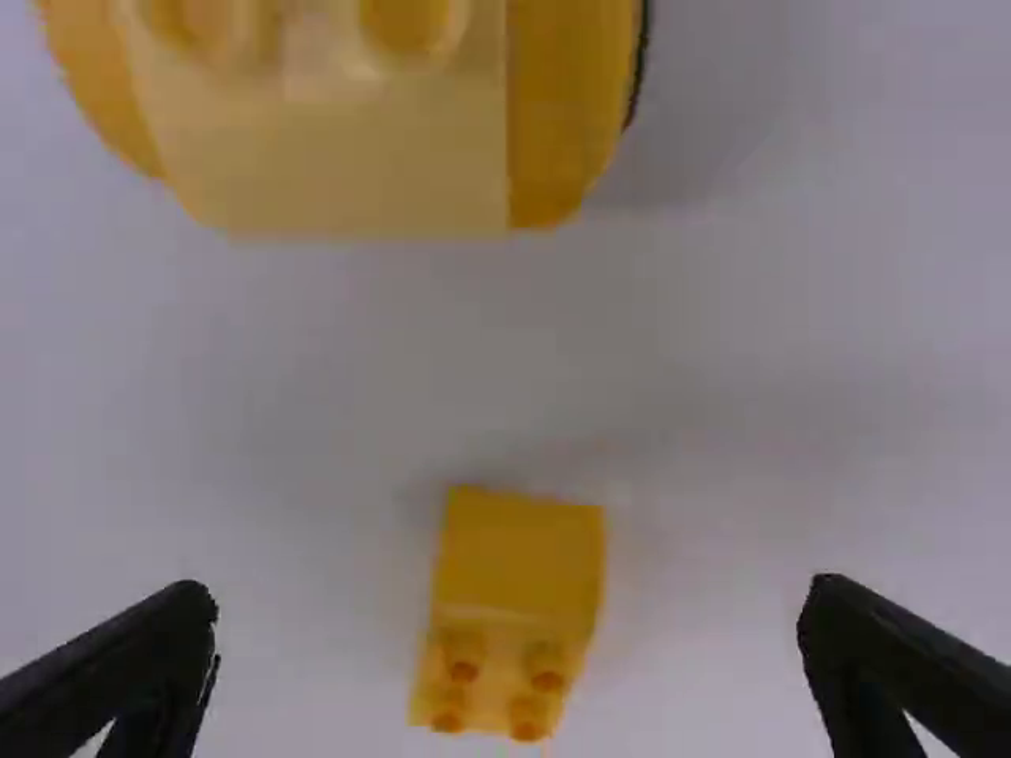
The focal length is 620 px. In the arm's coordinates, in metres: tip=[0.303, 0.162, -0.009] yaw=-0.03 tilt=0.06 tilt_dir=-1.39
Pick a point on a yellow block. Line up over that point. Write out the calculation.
Yellow block: at (514, 591)
Going straight down, the gripper lands at: (510, 522)
Offset right in the picture: about 0.000 m
Offset up in the picture: about -0.008 m
Picture right, in the arm's axes = (cos(yaw), sin(yaw)) = (cos(-0.03), sin(-0.03)) = (1.000, -0.030)
Picture up, in the arm's axes = (-sin(yaw), cos(yaw)) = (0.030, 1.000)
Move = offset right * picture right + offset up * picture up = 0.000 * (1.000, -0.030) + (-0.008) * (0.030, 1.000) = (0.000, -0.008) m
New position = tip + move = (0.303, 0.162) + (0.000, -0.008) = (0.303, 0.154) m
Length of the move = sqrt(0.000^2 + (-0.008)^2) = 0.008 m
Lined up before moving (within 0.02 m)? 0.008 < 0.02, so yes
